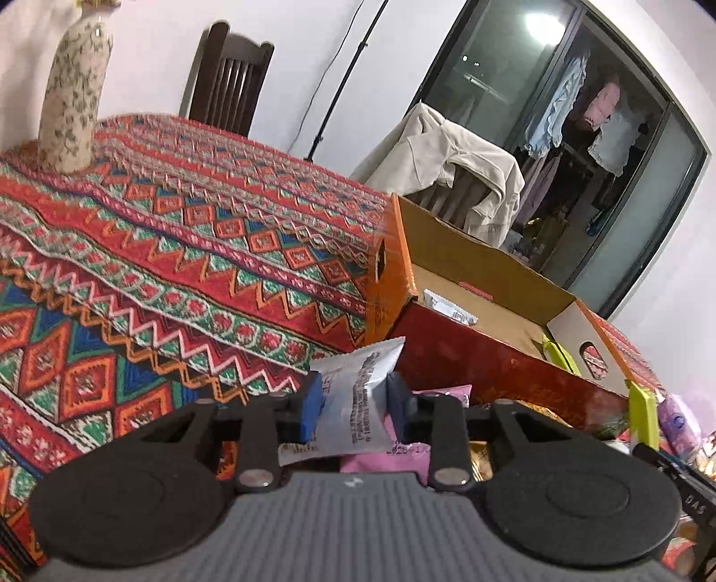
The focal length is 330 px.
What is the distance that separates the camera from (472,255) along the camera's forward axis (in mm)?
405

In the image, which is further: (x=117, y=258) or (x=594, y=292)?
(x=594, y=292)

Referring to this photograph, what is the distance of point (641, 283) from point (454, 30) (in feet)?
7.97

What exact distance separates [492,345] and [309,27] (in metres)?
1.38

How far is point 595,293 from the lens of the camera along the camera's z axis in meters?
2.29

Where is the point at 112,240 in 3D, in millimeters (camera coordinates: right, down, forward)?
(-189, -45, 208)

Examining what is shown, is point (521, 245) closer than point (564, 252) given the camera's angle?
No

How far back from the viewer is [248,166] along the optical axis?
0.45 m

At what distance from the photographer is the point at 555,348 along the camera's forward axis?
367mm

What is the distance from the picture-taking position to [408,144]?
103.4 centimetres

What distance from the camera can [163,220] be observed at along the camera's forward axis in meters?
0.26

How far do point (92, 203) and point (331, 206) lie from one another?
0.31 m

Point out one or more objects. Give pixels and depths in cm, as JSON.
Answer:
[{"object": "white snack packet", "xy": [358, 393], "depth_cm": 12.3}, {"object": "cardboard box", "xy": [492, 357], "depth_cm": 20.2}]

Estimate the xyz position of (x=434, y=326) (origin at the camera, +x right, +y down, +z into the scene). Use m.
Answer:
(0.046, 0.016, 0.192)

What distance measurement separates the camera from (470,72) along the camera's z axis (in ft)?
5.12

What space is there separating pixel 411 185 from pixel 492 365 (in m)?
0.98

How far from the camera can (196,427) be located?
7.5 cm
